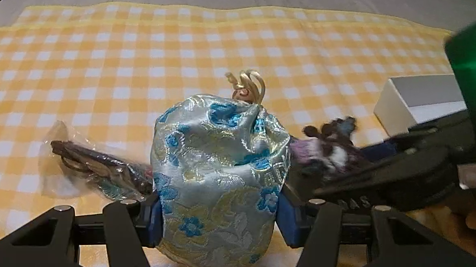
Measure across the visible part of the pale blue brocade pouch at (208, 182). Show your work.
Physical span ≈ 5.2 cm
Opposite edges: (154, 175), (278, 193)
Span in the image = √((278 − 154)² + (193 − 175)²) = 125 px
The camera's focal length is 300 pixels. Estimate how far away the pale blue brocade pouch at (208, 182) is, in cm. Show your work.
Depth = focal length × physical span / span in the image = 300 × 5.2 / 125 = 12.5 cm
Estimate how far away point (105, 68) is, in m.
0.34
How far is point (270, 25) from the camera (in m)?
0.45
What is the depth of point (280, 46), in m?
0.41
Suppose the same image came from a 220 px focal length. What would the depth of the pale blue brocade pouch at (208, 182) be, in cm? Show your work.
Depth = focal length × physical span / span in the image = 220 × 5.2 / 125 = 9.2 cm
